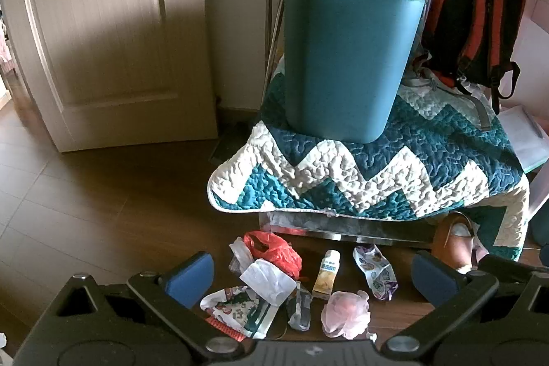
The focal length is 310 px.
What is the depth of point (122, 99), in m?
0.925
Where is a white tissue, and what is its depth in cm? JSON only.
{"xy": [262, 276], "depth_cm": 73.1}
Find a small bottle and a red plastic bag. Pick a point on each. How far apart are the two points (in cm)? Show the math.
Small bottle: at (328, 269), depth ≈ 76.8 cm
Red plastic bag: at (269, 246), depth ≈ 76.8 cm
Difference across the image ≈ 16.2 cm
Depth difference = 76.8 - 76.8 = 0.0 cm
Distance = sqrt(difference across the image^2 + depth difference^2) = sqrt(16.2^2 + 0.0^2) = 16.2 cm
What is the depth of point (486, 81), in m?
0.775
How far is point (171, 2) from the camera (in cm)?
72.5
